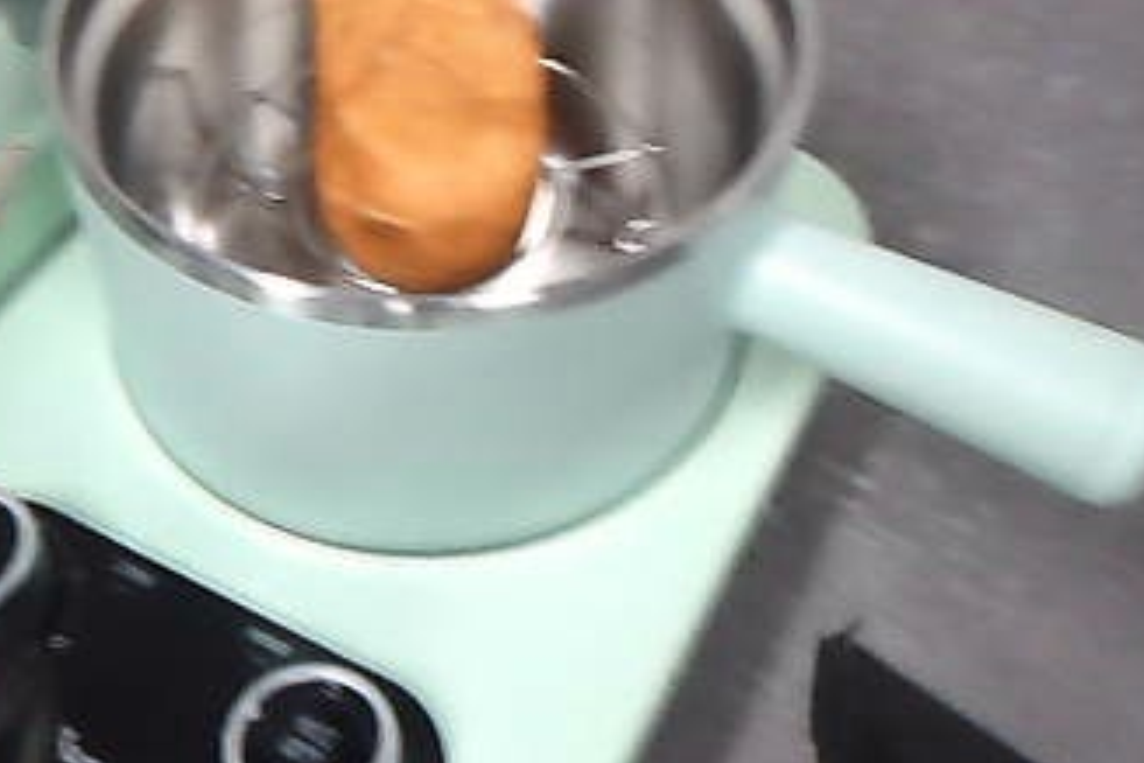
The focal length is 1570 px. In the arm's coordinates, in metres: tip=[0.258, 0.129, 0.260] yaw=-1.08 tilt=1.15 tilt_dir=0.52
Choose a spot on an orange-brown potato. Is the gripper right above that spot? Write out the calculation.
Orange-brown potato: at (425, 96)
Spot straight below the gripper: below the image
Offset right in the image ≈ -0.007 m
Offset up in the image ≈ 0.189 m
Image right, in the arm's axes = (cos(yaw), sin(yaw)) = (cos(-1.08), sin(-1.08)) = (0.471, -0.882)
Image up, in the arm's axes = (-sin(yaw), cos(yaw)) = (0.882, 0.471)
Move = offset right × image right + offset up × image up = -0.007 × (0.471, -0.882) + 0.189 × (0.882, 0.471) = (0.163, 0.095) m
Goal = tip + move = (0.258, 0.129) + (0.163, 0.095) = (0.421, 0.224) m
Length of the move = √(0.163² + 0.095²) = 0.189 m
Lined up (within 0.02 m)? 0.189 ≥ 0.02, so no
